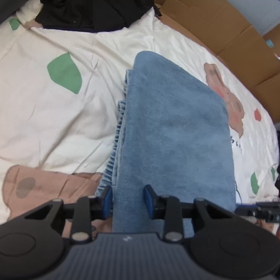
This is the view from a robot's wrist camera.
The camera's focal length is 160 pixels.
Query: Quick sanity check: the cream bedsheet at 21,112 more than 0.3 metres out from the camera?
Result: nope
